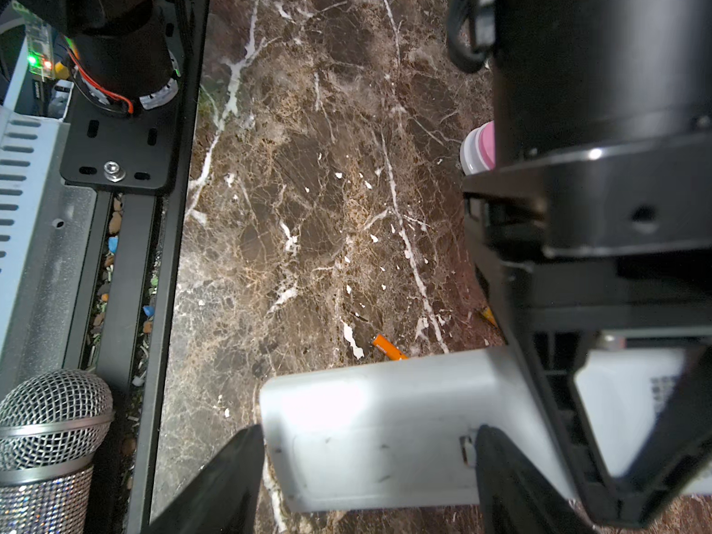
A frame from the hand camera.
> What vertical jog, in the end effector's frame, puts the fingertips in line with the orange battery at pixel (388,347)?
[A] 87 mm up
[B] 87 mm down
B
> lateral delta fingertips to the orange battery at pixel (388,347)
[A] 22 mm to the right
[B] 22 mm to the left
A
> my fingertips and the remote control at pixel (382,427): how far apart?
10 mm
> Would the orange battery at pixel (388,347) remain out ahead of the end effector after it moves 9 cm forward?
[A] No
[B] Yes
B
